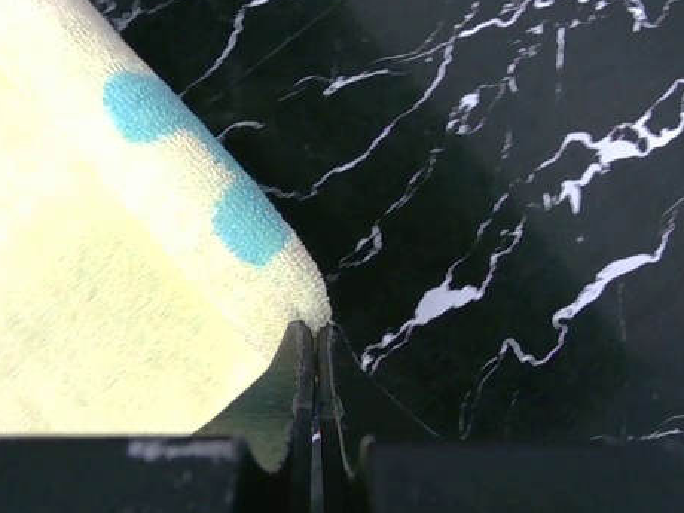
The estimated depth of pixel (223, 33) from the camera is 25 centimetres.
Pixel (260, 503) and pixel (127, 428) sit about 21 centimetres from each other.
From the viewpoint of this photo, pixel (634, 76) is 25 centimetres away.
